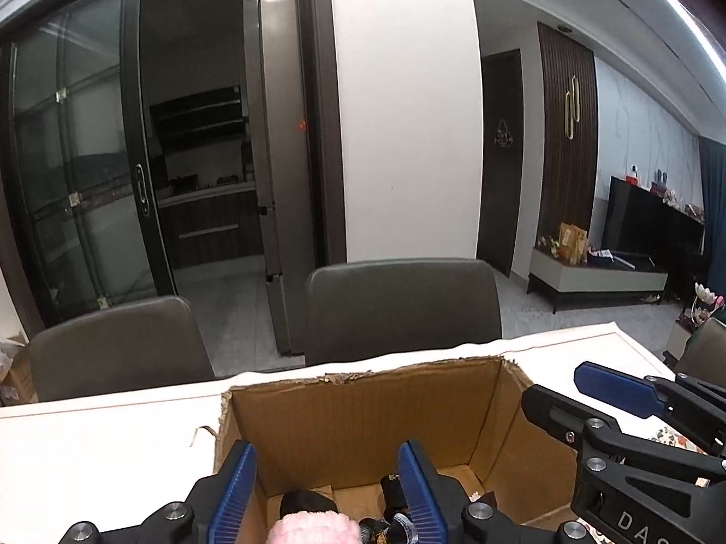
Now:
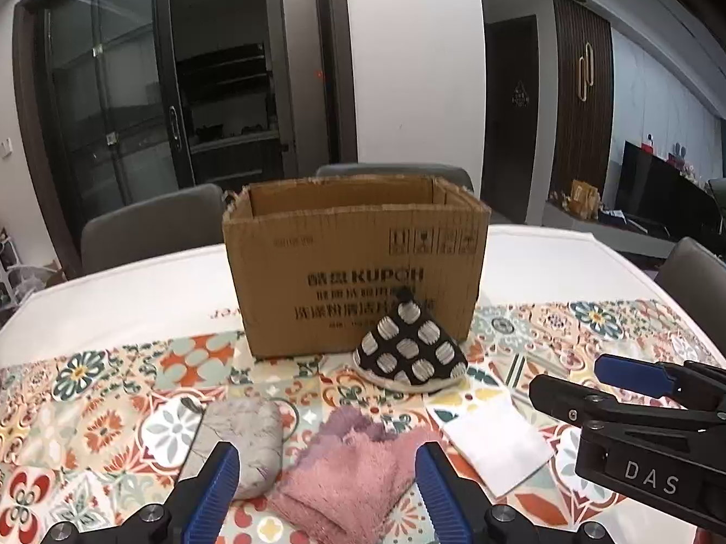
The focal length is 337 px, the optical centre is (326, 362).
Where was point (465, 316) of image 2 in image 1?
out of view
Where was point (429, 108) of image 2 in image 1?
[423, 165]
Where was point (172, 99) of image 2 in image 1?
[139, 152]
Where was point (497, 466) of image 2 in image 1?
out of view
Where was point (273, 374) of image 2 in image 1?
out of view
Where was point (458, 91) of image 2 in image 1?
[454, 144]
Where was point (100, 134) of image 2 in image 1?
[63, 193]
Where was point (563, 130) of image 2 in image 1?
[550, 172]
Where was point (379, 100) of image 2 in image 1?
[369, 156]
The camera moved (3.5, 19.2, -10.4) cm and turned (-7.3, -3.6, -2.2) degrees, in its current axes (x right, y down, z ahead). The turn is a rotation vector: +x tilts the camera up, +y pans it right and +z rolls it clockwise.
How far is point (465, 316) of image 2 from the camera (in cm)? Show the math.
Same point in image 1: out of view, so can't triangulate
Depth by eye ≈ 31.5 cm
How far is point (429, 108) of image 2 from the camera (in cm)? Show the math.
Same point in image 1: (423, 165)
Lens distortion: too large to triangulate
Depth by eye ≈ 104.9 cm
